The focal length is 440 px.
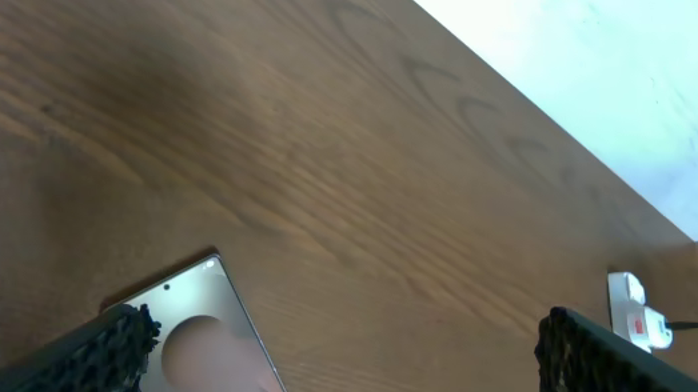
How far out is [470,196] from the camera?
49.8 cm

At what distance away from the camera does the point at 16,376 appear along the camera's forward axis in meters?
0.065

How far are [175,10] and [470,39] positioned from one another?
38.9 cm

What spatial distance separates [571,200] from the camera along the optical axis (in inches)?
25.74

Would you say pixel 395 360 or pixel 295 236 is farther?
pixel 395 360

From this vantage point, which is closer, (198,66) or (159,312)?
(159,312)

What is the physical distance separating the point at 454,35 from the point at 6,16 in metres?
0.477

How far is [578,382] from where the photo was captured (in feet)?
0.288

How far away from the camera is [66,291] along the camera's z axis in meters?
0.242

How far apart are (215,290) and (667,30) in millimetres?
584

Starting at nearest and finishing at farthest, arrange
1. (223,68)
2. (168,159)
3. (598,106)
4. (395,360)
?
(168,159), (223,68), (395,360), (598,106)

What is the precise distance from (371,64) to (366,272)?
0.710 feet

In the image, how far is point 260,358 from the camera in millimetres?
291

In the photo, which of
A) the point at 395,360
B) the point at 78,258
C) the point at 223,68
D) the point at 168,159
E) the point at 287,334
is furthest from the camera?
the point at 395,360

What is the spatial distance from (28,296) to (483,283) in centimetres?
40.0

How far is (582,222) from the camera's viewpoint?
657 mm

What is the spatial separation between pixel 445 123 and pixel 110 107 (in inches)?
13.79

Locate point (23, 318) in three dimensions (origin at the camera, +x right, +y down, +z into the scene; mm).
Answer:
(-172, 64, 228)

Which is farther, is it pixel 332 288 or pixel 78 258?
pixel 332 288

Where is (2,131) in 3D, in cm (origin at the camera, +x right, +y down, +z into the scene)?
(-19.7, -3.7, 24.1)

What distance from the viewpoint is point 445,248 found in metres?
0.448

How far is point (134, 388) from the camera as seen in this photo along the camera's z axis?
9.8cm

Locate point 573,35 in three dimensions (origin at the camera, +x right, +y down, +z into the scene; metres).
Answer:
(0.283, -0.204, 0.539)
